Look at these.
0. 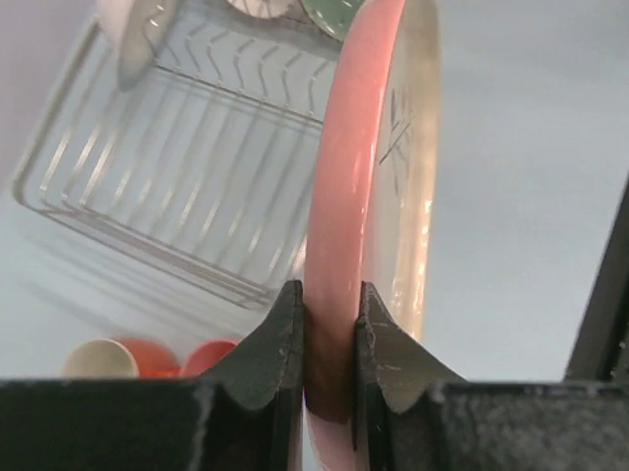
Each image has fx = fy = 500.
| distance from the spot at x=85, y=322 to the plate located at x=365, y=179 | 57.2 cm. |
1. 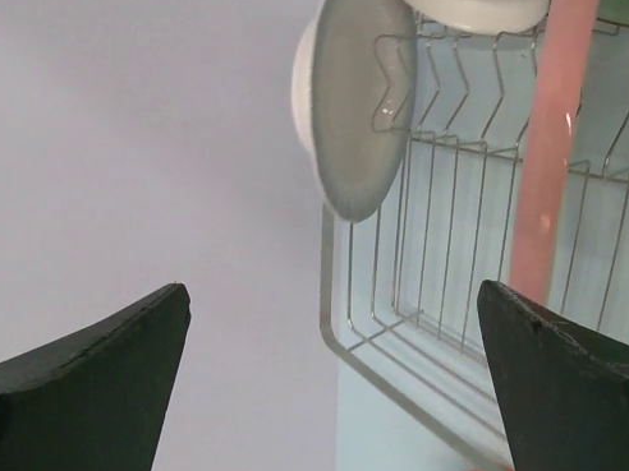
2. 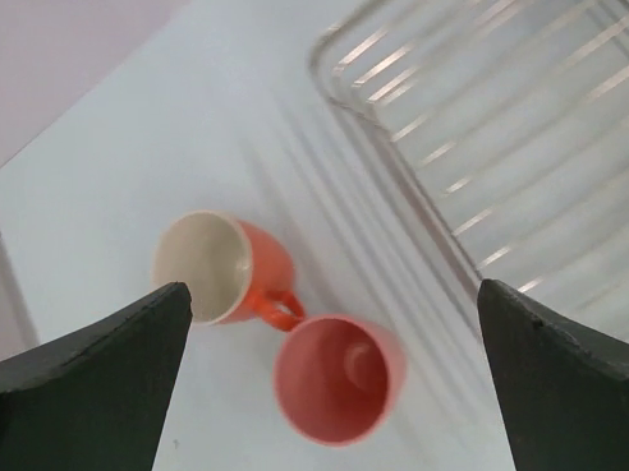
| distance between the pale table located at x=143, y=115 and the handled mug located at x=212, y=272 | 19.9 cm. |
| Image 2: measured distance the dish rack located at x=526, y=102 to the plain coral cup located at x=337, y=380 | 26.0 cm. |
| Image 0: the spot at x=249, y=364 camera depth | 8.5 cm. |
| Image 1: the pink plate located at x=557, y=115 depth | 19.2 cm. |
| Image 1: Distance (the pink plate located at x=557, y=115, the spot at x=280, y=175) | 41.9 cm. |
